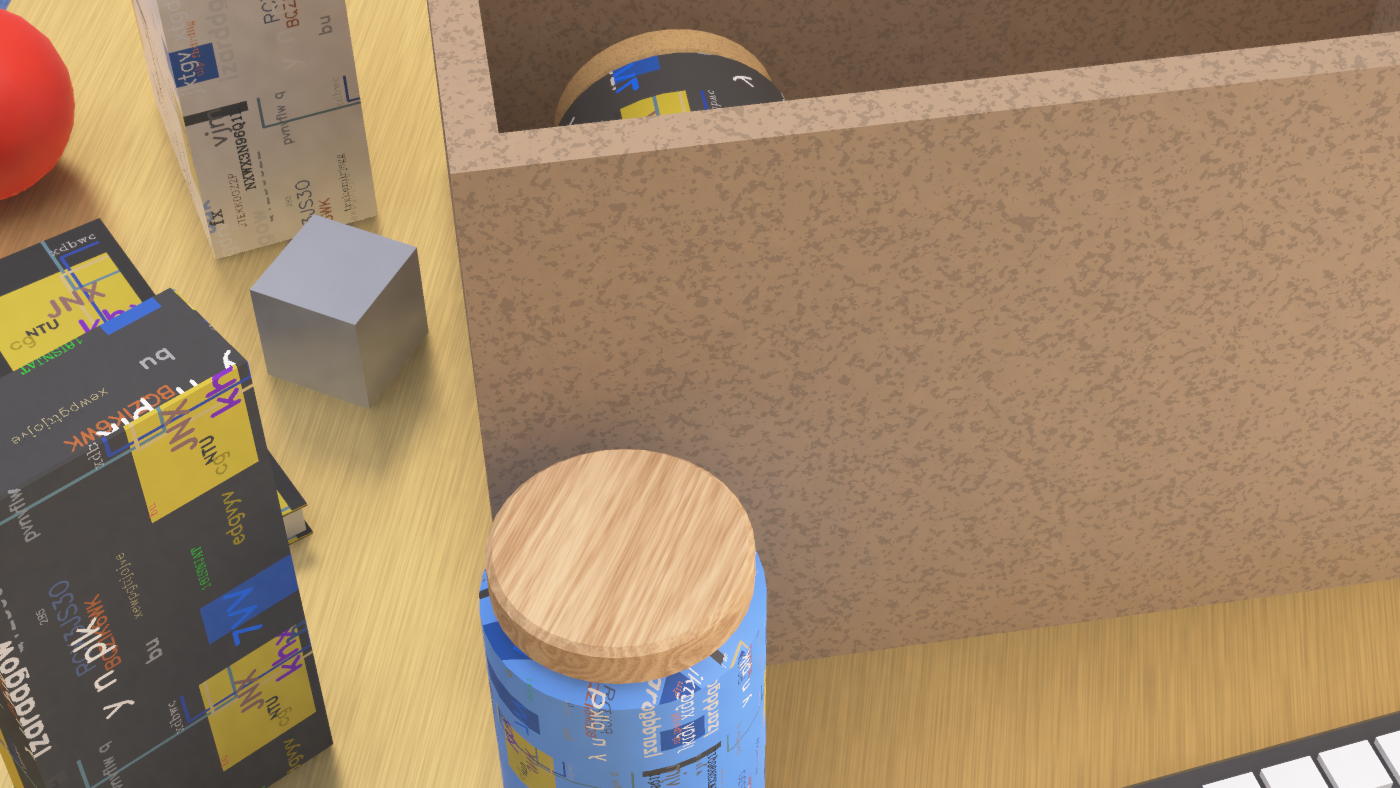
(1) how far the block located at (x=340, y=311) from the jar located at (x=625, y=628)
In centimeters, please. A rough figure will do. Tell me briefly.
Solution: Around 24 cm, point to point.
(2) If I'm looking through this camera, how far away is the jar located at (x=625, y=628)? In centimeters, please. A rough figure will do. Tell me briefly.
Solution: Maybe 59 cm.
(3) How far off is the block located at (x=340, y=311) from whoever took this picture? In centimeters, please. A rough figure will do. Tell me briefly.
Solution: Somewhere near 80 cm.
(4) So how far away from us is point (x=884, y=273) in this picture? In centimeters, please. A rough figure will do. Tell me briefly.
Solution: The depth is 62 cm.
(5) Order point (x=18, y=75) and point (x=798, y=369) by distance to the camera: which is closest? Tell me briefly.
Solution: Point (x=798, y=369) is closer to the camera.
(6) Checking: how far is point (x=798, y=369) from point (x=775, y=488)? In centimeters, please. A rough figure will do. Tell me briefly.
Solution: Just about 5 cm.
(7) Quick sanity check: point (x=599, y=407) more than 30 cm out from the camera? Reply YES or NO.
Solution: YES.
